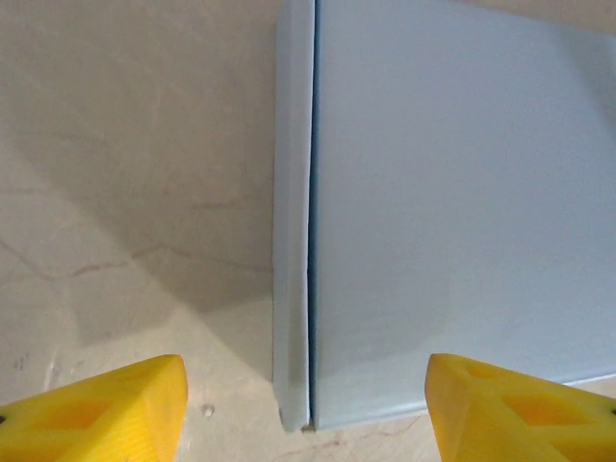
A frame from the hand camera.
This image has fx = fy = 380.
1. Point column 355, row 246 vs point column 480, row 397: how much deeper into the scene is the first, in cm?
About 4.6 cm further away.
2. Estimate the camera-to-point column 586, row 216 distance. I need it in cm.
I'd say 14.7 cm.
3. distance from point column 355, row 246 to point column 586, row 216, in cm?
The distance is about 10.2 cm.
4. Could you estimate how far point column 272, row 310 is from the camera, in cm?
It's 13.7 cm away.
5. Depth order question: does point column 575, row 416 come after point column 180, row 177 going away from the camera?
no
